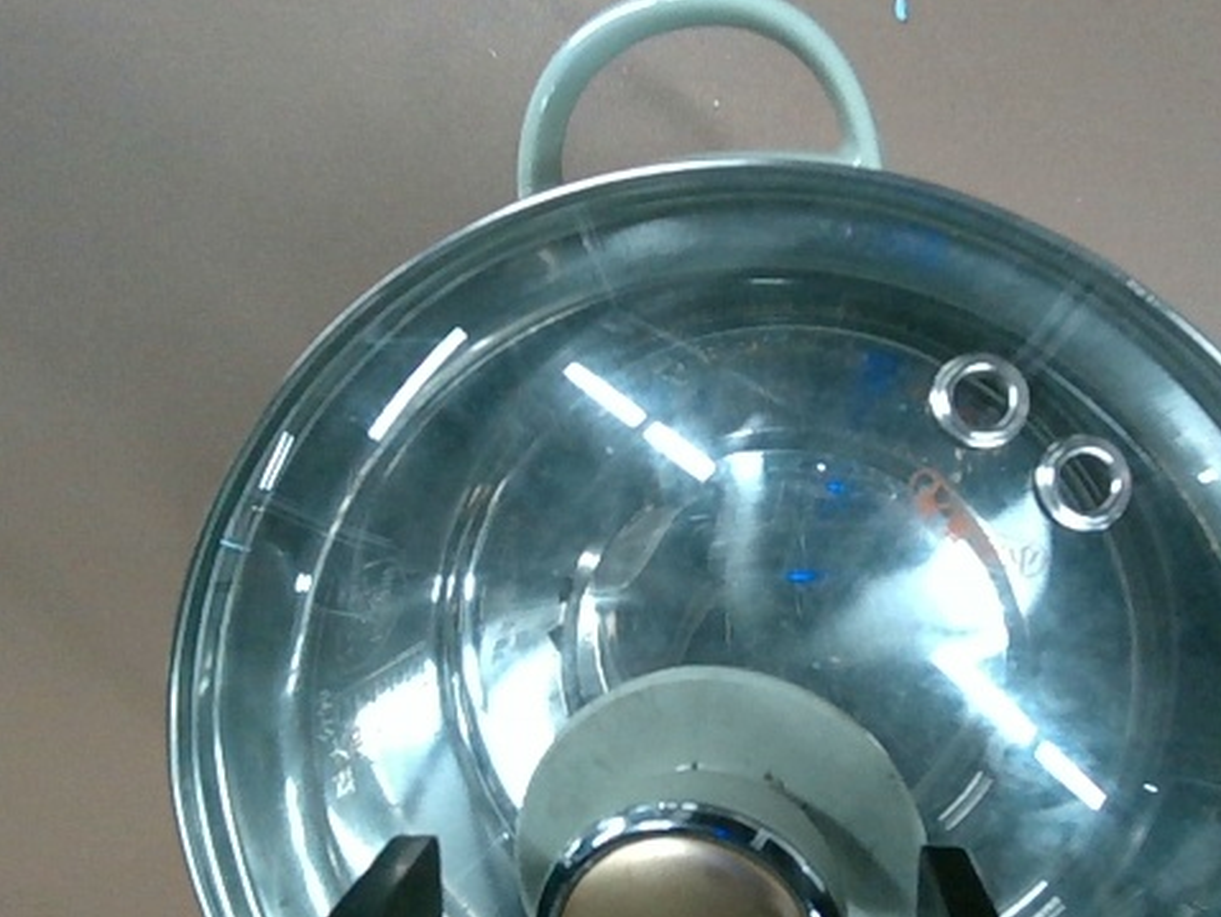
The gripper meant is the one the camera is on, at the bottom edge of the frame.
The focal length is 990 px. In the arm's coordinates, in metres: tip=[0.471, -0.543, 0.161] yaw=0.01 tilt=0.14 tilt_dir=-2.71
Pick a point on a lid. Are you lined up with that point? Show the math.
Lid: pixel (821, 427)
Where the gripper would land: (678, 914)
Offset right in the image ≈ 0.021 m
Offset up in the image ≈ 0.078 m
Image right, in the arm's axes = (cos(yaw), sin(yaw)) = (cos(0.01), sin(0.01)) = (1.000, 0.010)
Image up, in the arm's axes = (-sin(yaw), cos(yaw)) = (-0.010, 1.000)
Move = offset right × image right + offset up × image up = 0.021 × (1.000, 0.010) + 0.078 × (-0.010, 1.000) = (0.020, 0.078) m
Target = tip + move = (0.471, -0.543) + (0.020, 0.078) = (0.491, -0.465) m
Distance to move = √(0.020² + 0.078²) = 0.081 m
Lined up (within 0.02 m)? 0.081 ≥ 0.02, so no
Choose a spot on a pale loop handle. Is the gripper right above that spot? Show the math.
Pale loop handle: pixel (678, 6)
Where the gripper would land: (678, 914)
Offset right in the image ≈ -0.003 m
Offset up in the image ≈ 0.156 m
Image right, in the arm's axes = (cos(yaw), sin(yaw)) = (cos(0.01), sin(0.01)) = (1.000, 0.010)
Image up, in the arm's axes = (-sin(yaw), cos(yaw)) = (-0.010, 1.000)
Move = offset right × image right + offset up × image up = -0.003 × (1.000, 0.010) + 0.156 × (-0.010, 1.000) = (-0.005, 0.156) m
Target = tip + move = (0.471, -0.543) + (-0.005, 0.156) = (0.466, -0.387) m
Distance to move = √((-0.005)² + 0.156²) = 0.156 m
Lined up (within 0.02 m)? 0.156 ≥ 0.02, so no
